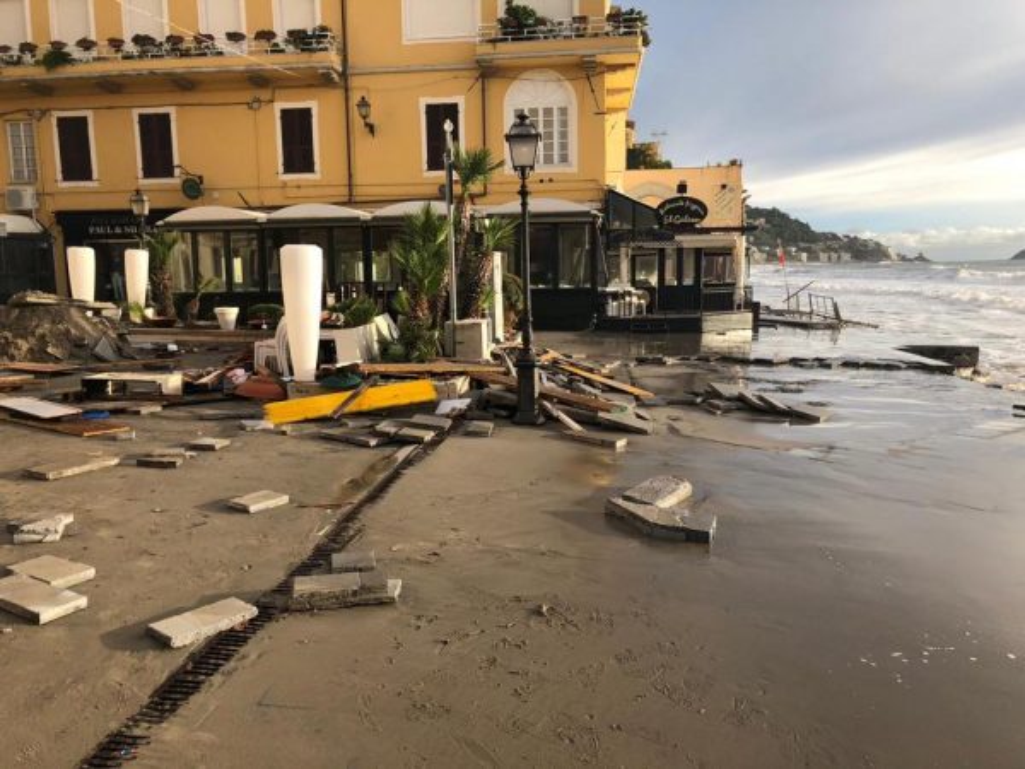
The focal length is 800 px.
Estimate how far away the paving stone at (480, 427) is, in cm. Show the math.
Opposite edges: (463, 428), (494, 429)
Physical size ~ 32.6 cm
Size in the image = sqrt((494 - 463)**2 + (429 - 428)**2) = 31 px
Depth = focal length * physical size / size in the image = 800 * 32.6 / 31 = 841.3 cm
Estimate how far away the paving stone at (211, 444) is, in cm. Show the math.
Opposite edges: (187, 444), (230, 444)
Physical size ~ 39.6 cm
Size in the image = 230 - 187 = 43 px
Depth = focal length * physical size / size in the image = 800 * 39.6 / 43 = 736.7 cm
